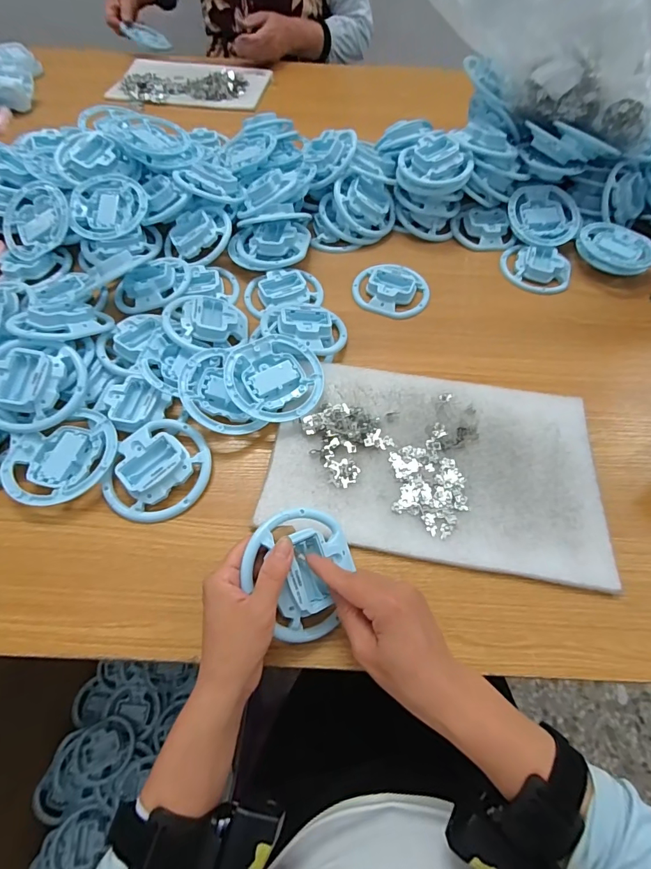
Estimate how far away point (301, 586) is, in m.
0.341
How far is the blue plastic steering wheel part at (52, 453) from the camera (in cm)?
43.3
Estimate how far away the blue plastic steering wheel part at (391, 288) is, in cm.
58.5
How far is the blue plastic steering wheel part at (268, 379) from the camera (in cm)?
46.9
